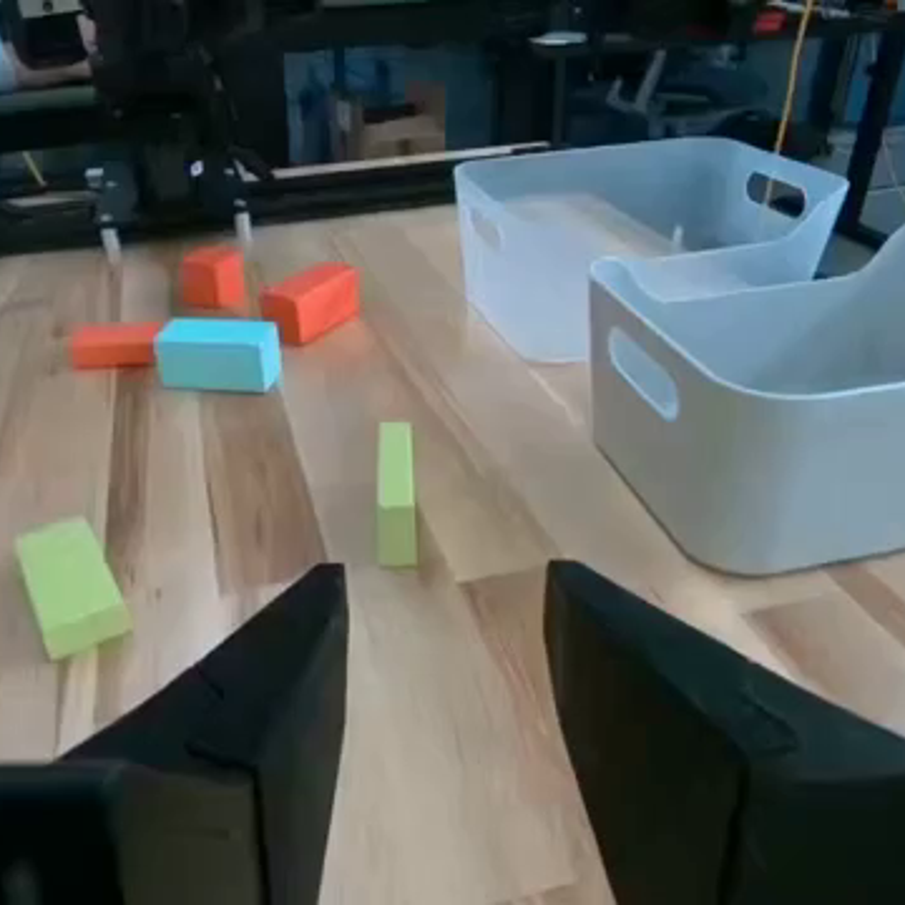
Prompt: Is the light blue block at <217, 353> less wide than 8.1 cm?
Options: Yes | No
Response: Yes

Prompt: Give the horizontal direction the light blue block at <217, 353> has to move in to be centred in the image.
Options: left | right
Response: right

